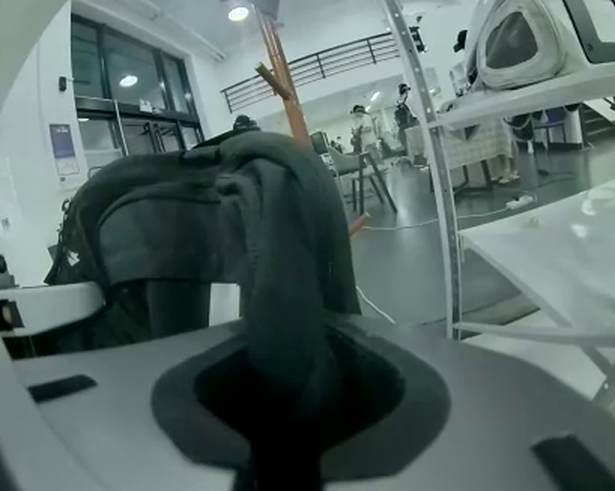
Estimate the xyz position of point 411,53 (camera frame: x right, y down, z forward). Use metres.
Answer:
(0.289, -0.506, 0.443)

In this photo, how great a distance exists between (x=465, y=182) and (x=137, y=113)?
16.643 feet

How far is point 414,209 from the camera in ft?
6.761

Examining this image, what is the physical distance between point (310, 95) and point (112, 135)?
4.392m

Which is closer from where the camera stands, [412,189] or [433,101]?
[433,101]

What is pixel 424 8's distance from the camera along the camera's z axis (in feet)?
10.724

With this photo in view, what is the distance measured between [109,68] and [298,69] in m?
4.159

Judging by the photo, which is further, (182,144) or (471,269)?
(182,144)

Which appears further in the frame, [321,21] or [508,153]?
[321,21]

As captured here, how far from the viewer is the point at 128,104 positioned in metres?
2.775

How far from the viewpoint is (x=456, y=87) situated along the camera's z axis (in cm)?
348.7

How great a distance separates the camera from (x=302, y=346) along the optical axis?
0.100 m

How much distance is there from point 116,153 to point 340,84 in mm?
5011

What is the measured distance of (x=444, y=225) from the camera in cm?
61.9

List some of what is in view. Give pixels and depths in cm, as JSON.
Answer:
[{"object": "coat rack", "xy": [284, 75], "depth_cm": 36.4}]

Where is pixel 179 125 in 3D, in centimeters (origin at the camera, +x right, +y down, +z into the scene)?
(-280.1, -251.3, 403.8)

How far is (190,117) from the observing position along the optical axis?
4.282 metres

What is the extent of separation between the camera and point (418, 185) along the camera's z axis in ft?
8.829
